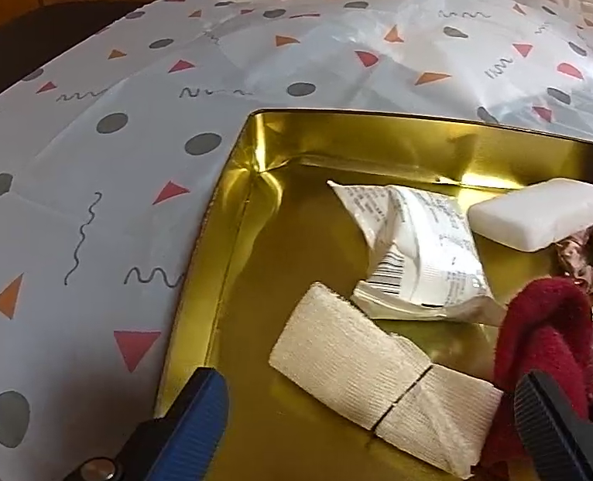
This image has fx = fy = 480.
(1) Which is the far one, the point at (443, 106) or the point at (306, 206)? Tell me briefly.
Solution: The point at (443, 106) is more distant.
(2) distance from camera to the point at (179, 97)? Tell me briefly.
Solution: Roughly 43.6 cm.
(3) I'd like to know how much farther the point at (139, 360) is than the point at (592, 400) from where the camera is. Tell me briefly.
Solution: 5.8 cm more distance.
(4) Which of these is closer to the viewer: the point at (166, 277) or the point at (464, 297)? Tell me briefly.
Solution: Should be the point at (464, 297).
